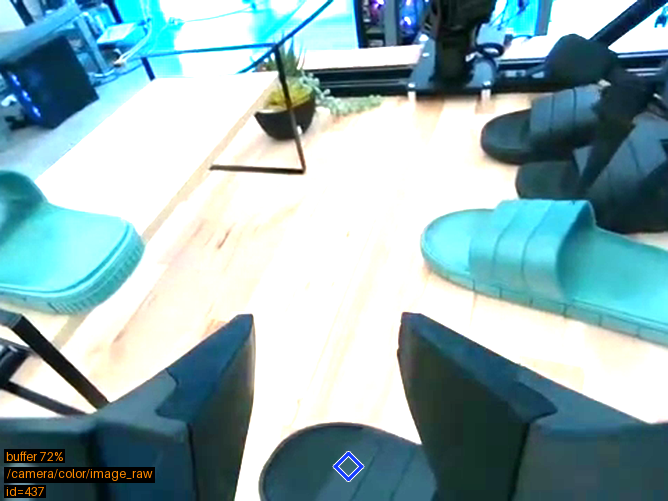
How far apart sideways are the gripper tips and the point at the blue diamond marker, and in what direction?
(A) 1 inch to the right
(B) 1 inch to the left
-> (A) 1 inch to the right
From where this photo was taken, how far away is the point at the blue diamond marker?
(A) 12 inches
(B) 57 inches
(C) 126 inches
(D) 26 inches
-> (A) 12 inches
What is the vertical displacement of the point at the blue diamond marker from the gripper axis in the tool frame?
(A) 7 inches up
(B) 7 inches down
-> (B) 7 inches down
